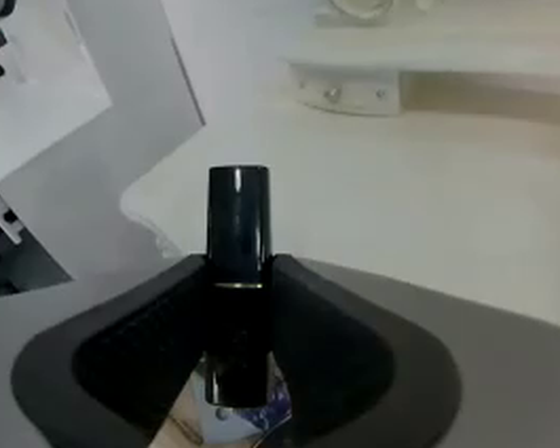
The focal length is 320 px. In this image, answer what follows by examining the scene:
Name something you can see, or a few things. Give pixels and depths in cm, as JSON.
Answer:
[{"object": "glossy black lipstick tube", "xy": [237, 282], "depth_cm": 11.2}]

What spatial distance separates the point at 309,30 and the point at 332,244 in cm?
41.7

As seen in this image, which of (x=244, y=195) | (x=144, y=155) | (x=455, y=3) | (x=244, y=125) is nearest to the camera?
(x=244, y=195)

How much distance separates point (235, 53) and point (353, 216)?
531mm

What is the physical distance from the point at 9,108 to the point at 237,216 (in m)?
1.339

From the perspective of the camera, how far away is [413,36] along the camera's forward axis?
382 mm

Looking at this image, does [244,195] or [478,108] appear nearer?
[244,195]

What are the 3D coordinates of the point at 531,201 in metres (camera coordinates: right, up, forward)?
(0.252, 0.005, 0.292)

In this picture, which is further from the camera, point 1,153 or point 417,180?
point 1,153

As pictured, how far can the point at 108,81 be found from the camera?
2.130ft

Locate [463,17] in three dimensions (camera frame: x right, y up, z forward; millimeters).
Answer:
(264, 257, 349)

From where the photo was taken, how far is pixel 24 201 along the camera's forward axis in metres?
0.621

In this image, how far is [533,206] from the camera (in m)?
0.289

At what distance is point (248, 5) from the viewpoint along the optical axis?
1.769ft

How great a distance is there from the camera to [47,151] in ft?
1.999

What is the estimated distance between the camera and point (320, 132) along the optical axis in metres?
0.445

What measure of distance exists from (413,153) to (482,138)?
0.092 metres

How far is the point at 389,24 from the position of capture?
16.04 inches
